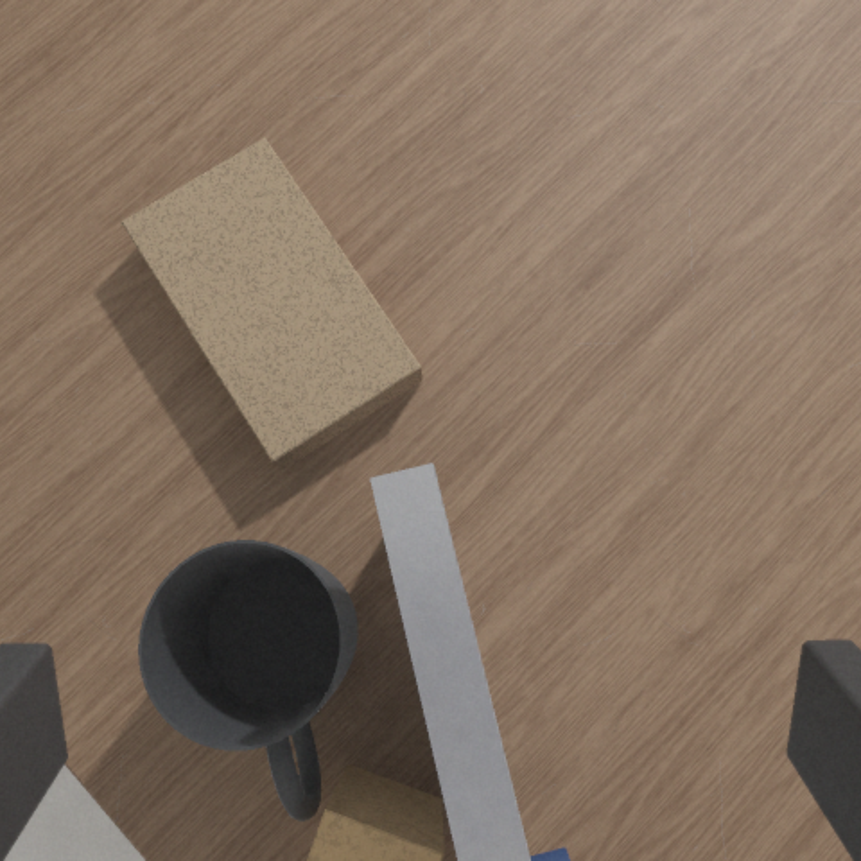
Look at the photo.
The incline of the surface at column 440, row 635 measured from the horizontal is 0 deg.
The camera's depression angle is 79 deg.
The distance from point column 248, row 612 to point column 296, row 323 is 6 inches.
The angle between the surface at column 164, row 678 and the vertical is 1 deg.
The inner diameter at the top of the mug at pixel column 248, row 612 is 3 inches.
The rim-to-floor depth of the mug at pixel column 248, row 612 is 4 inches.
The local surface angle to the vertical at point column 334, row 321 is 90 deg.
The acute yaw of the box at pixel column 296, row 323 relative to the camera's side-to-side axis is 57 deg.
